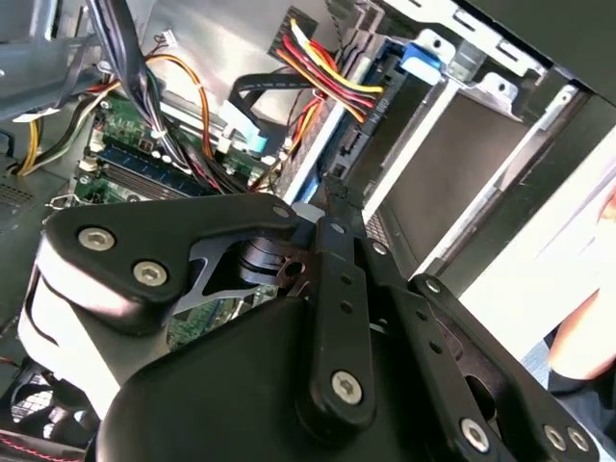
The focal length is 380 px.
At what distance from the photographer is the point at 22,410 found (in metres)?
0.301

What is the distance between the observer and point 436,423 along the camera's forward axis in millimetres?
66

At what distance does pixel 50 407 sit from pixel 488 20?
39.7 centimetres

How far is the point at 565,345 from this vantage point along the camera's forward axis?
480 millimetres

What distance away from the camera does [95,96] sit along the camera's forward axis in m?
0.286

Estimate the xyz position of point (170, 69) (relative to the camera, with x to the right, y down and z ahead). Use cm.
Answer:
(-10.8, -12.7, 30.1)

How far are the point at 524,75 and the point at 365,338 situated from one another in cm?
14.6

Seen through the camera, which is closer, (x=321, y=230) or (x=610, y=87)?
(x=321, y=230)

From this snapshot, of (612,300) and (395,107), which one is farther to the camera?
(612,300)

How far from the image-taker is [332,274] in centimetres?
9.2

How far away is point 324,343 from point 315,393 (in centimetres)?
1.1

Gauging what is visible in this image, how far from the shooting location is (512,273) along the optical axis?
41.2 centimetres

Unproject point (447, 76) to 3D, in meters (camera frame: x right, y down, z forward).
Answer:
(0.062, -0.067, 0.167)

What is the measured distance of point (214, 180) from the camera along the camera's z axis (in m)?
0.272

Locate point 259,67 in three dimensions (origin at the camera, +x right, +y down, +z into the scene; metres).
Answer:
(-0.038, -0.130, 0.307)

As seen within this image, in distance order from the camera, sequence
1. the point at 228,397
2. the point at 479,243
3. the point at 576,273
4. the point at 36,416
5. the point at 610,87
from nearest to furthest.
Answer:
the point at 228,397, the point at 610,87, the point at 479,243, the point at 36,416, the point at 576,273

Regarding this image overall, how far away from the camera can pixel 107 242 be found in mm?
73

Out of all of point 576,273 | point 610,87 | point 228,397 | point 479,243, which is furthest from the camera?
point 576,273

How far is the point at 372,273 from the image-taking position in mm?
111

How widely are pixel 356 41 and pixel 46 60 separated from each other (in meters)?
0.176

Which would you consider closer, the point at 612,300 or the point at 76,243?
the point at 76,243

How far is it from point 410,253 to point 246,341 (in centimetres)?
20.9

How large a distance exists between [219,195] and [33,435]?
31.4 centimetres
